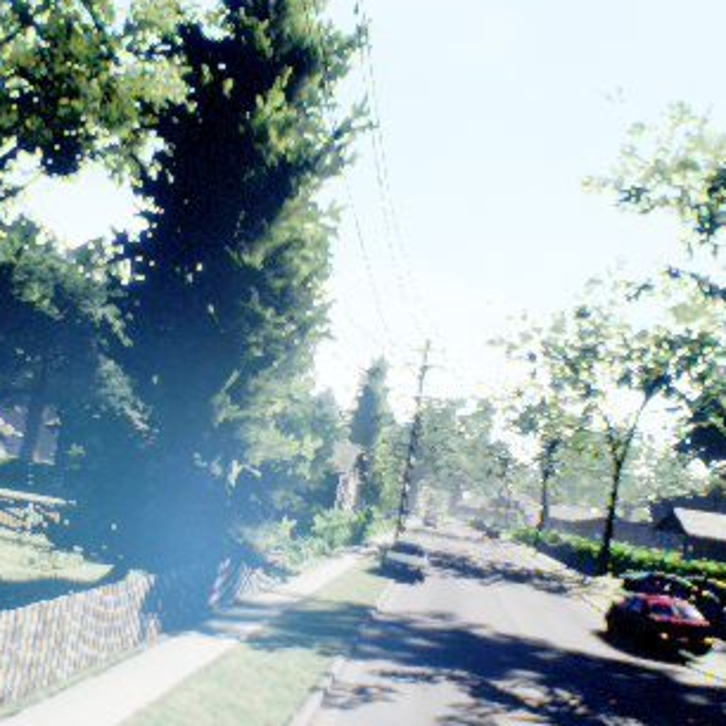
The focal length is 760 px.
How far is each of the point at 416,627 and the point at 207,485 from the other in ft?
28.3

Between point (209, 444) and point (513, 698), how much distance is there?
25.7 feet

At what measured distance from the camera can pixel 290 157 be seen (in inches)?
708

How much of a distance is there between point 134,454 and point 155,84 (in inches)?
542

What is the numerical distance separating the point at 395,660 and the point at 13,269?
56.8 metres

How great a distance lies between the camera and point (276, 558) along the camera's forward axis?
79.8 ft

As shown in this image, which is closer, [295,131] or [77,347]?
[295,131]

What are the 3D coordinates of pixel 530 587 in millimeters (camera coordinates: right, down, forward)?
(8460, 11771, 39224)

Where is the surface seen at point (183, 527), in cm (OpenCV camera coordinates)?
(-410, 378, 1650)

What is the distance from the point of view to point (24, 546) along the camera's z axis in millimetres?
22731

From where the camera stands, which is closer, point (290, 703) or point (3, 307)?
point (290, 703)

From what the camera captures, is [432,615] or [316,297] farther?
[432,615]

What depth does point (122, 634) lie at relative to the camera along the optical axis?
482 inches

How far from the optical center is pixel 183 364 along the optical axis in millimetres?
17300

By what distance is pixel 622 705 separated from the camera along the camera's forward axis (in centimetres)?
1537

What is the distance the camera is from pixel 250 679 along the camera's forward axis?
1182 centimetres

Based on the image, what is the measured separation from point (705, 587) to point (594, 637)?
25.5 metres

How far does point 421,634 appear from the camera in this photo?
19581 millimetres

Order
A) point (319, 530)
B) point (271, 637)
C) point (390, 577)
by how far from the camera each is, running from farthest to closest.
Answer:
point (319, 530)
point (390, 577)
point (271, 637)

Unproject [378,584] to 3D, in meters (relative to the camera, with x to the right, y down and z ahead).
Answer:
(0.49, 8.50, 28.11)

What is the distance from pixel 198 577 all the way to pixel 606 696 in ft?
29.9

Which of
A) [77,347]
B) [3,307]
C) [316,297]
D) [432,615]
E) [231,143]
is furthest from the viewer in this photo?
[77,347]

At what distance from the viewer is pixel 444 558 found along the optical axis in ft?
164
